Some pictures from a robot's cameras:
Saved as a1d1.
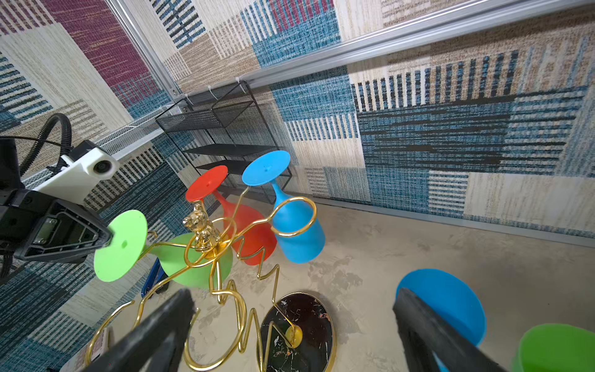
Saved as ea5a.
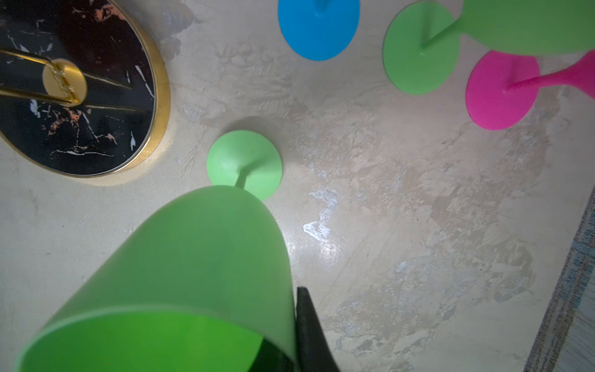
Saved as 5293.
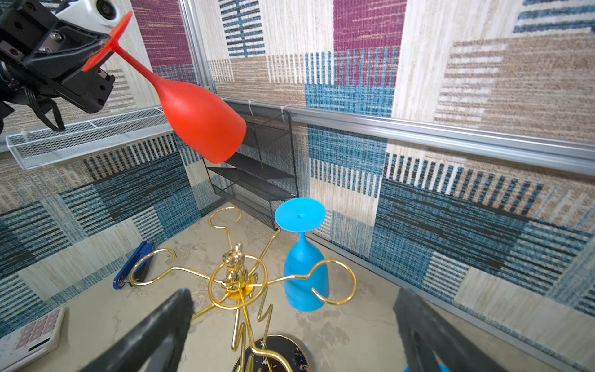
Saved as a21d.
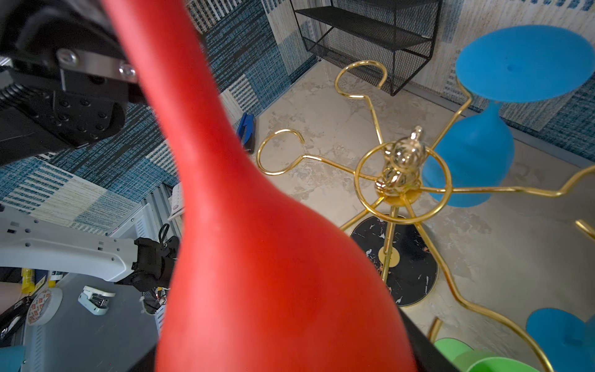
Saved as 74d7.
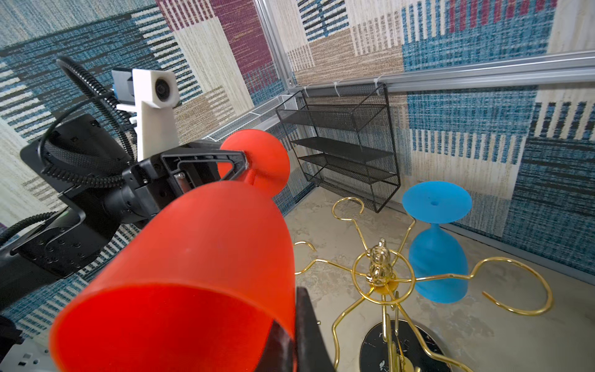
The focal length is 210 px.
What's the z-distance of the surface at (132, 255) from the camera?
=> 6.5 centimetres
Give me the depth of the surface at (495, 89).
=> 38.0 centimetres
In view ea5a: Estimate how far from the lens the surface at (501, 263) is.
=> 25.9 centimetres
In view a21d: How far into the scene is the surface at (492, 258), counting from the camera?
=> 35.0 centimetres
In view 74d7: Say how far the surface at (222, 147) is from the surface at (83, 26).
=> 55.6 centimetres
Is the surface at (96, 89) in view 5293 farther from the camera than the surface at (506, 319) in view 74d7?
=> No
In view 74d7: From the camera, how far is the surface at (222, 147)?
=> 22.1 centimetres
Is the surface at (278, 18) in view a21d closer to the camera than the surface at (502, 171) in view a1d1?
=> No
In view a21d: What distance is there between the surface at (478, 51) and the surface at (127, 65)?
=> 25.1 centimetres
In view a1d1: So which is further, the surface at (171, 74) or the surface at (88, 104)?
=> The surface at (171, 74)
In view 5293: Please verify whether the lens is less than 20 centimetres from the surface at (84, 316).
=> No
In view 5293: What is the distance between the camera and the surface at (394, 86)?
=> 40.1 centimetres
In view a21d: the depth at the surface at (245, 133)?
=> 65.5 centimetres
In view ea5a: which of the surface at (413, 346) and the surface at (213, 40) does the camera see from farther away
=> The surface at (413, 346)
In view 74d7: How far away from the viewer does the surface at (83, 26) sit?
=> 47.1 centimetres
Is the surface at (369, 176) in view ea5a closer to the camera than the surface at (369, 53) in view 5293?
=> Yes
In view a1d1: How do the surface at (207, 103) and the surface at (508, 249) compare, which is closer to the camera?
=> The surface at (508, 249)
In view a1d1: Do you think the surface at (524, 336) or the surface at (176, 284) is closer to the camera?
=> The surface at (524, 336)
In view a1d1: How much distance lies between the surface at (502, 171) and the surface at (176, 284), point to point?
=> 83.8 centimetres
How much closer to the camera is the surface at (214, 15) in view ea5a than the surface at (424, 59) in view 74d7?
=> 24.3 centimetres
